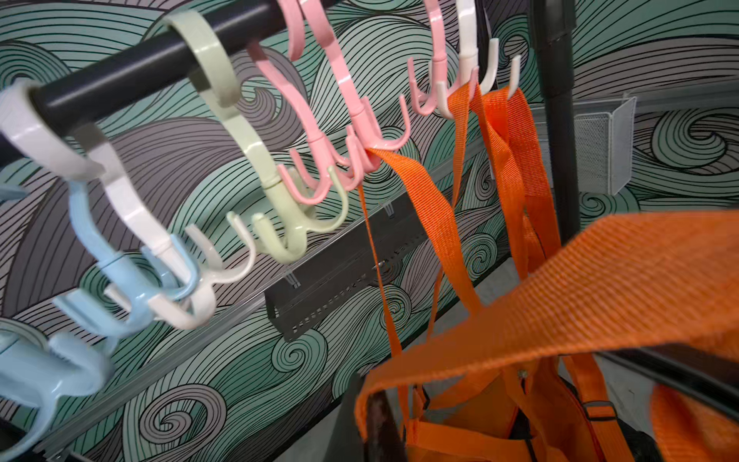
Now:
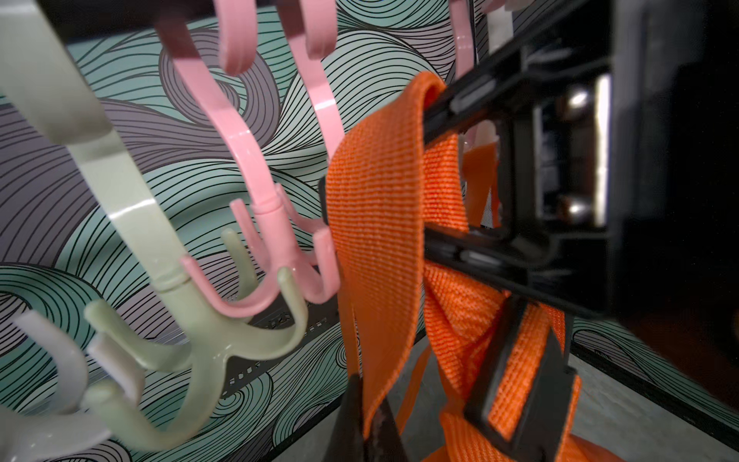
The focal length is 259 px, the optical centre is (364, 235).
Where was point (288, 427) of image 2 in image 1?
[344, 383]
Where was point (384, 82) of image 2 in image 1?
[398, 61]
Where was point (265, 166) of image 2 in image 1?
[310, 114]
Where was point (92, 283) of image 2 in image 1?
hidden
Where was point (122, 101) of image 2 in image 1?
[192, 117]
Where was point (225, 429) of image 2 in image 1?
[292, 382]
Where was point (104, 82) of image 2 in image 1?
[179, 102]
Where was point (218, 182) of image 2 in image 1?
hidden
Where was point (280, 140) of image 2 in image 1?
hidden
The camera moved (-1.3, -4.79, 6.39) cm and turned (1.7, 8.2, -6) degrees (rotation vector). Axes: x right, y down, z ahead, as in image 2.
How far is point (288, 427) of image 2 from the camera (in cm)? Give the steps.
In image 1: (344, 383)
Lens distortion: small, but non-square pixels can throw off triangulation
Depth by eye: about 66.8 cm
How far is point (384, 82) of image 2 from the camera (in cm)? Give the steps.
In image 1: (398, 61)
Lens distortion: small, but non-square pixels can throw off triangulation
Depth by eye: about 54.4 cm
